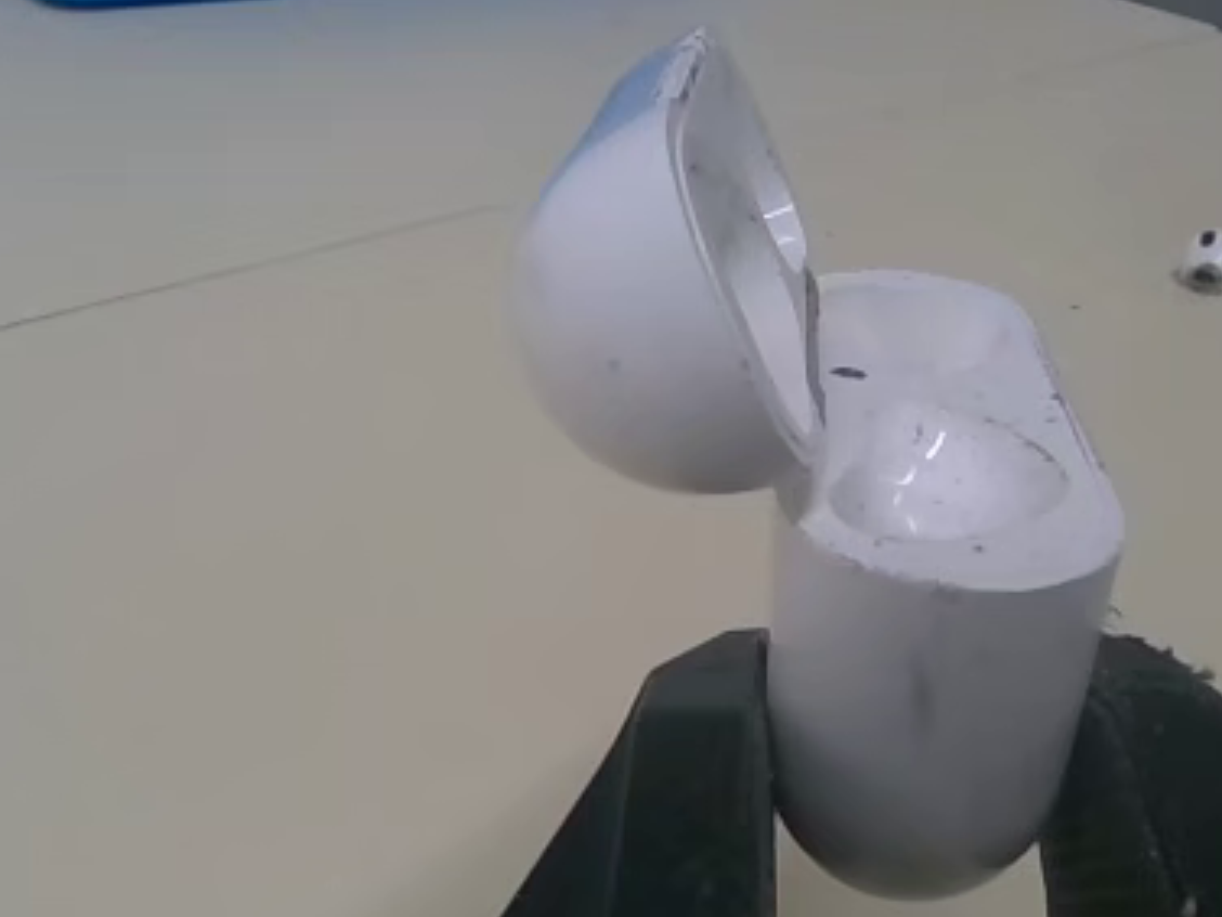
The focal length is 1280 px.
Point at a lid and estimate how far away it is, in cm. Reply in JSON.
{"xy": [664, 287], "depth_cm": 6.7}
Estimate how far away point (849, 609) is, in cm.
7.1
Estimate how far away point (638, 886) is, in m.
0.065
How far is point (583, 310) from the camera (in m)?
0.068
